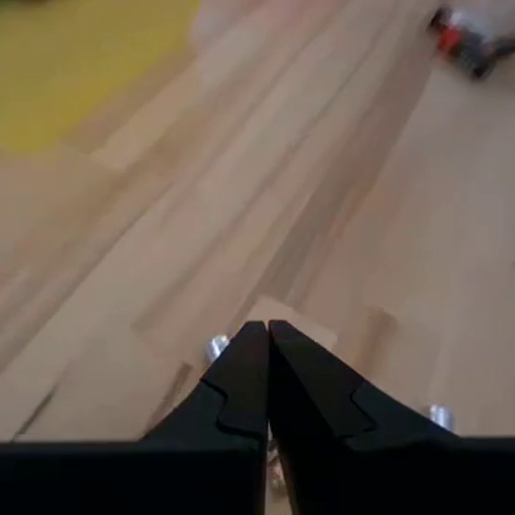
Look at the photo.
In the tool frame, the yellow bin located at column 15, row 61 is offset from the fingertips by 4.0 inches left, 2.7 inches up and 4.7 inches forward.
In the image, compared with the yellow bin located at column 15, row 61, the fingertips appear lower.
